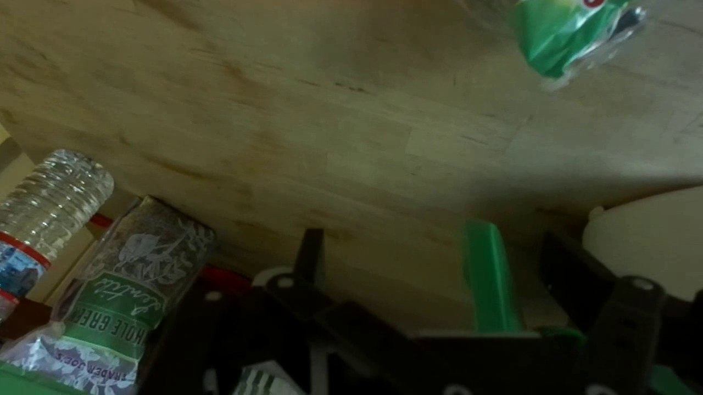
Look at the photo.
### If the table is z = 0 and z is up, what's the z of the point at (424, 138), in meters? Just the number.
0.000

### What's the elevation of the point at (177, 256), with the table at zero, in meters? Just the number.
0.046

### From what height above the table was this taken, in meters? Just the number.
0.177

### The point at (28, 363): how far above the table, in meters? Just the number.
0.169

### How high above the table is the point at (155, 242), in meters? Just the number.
0.044

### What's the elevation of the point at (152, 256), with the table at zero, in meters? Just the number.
0.057

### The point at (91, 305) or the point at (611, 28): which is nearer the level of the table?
point at (611, 28)

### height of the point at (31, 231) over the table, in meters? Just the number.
0.082

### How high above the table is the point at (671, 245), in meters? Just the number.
0.032

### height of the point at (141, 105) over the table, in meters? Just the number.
0.000

